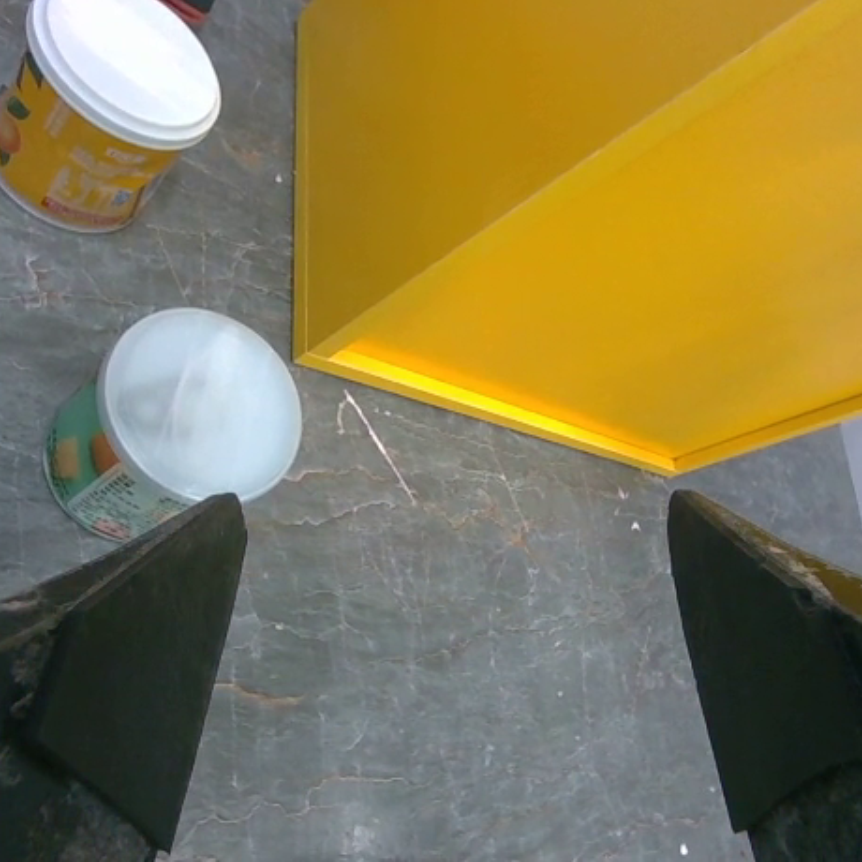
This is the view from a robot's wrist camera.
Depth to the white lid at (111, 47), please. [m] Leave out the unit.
0.252
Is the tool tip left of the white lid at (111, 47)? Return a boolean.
False
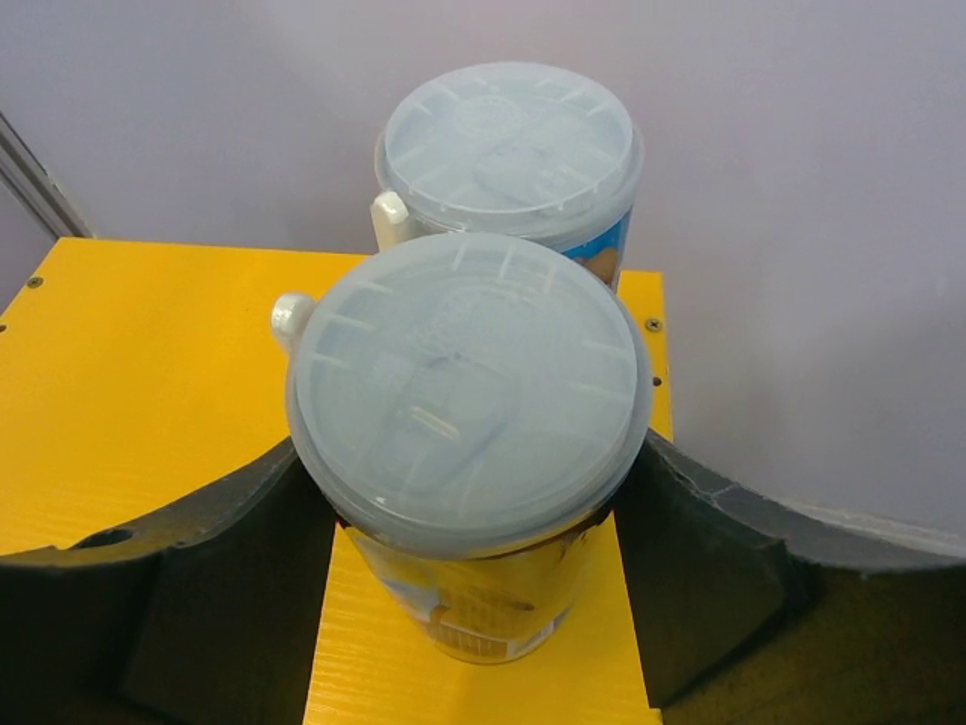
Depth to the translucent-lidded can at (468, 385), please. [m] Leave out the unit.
0.102
